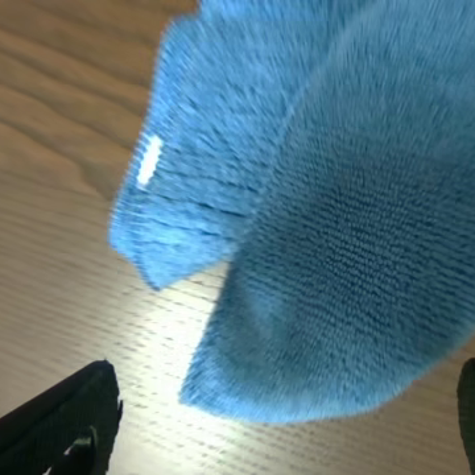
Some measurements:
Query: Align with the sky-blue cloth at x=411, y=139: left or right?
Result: Right.
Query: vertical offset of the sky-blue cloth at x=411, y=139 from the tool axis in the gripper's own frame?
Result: Up 44 millimetres.
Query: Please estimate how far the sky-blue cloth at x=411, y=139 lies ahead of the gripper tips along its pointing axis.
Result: 60 millimetres.
